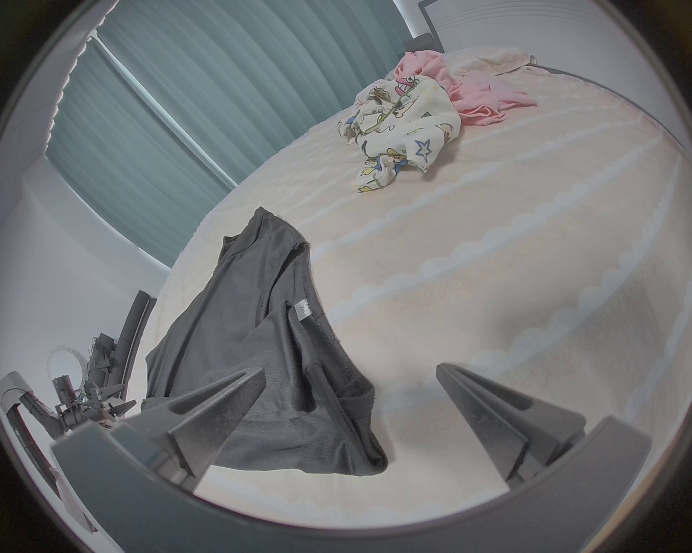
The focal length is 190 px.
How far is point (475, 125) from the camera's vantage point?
20.2 centimetres

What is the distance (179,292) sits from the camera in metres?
0.50

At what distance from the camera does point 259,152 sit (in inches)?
48.00

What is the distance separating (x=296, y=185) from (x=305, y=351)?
362 mm

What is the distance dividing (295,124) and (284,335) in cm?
155.0

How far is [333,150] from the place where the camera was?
406mm

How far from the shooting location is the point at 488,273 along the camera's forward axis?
0.11 metres

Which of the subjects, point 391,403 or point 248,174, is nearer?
point 391,403

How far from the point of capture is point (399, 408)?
3.77 inches

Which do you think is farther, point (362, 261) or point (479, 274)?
point (362, 261)

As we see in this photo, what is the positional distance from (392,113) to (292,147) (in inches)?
29.72

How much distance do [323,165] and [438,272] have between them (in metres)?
0.36

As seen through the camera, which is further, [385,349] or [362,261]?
[362,261]

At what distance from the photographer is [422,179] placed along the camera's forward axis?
0.19 metres

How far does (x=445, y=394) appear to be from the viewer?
8.8 centimetres

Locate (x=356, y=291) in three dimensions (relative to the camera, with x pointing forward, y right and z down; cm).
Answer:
(15.6, 0.9, 1.2)

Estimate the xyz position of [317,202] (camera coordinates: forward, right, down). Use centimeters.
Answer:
(27.6, -4.4, -11.5)

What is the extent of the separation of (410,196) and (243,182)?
121.4cm

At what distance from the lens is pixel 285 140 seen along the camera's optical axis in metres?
1.19

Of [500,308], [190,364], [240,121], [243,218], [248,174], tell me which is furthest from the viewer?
[248,174]

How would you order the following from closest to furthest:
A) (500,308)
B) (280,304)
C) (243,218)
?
(500,308), (280,304), (243,218)

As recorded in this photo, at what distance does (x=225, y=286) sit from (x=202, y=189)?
1.71 meters

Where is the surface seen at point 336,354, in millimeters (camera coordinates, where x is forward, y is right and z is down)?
(131, -7, 57)
